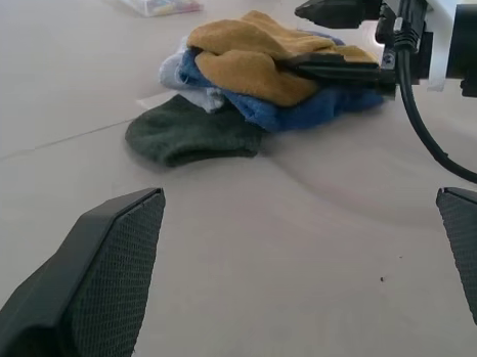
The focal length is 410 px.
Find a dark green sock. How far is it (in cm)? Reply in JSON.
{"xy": [176, 133], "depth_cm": 29.8}
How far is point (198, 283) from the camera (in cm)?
20.6
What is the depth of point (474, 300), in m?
0.09
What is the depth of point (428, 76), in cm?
27.7
